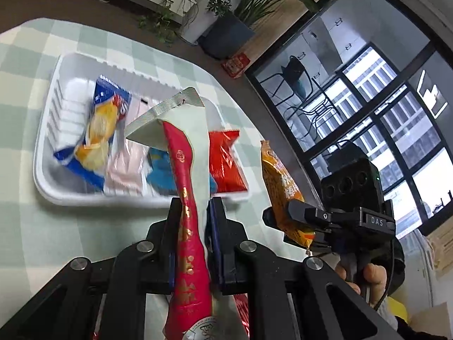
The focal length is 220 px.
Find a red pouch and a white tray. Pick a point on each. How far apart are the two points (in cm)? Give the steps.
Red pouch: at (223, 168), depth: about 29.7 cm
White tray: at (76, 72), depth: about 28.3 cm
Gap in the image plane: about 26.7 cm
Depth gap = 29.7 - 28.3 = 1.4 cm
Total distance = sqrt(gap in the image plane^2 + depth gap^2) = sqrt(26.7^2 + 1.4^2) = 26.7 cm
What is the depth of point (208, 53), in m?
2.468
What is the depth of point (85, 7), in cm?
135.5
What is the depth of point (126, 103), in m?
0.270
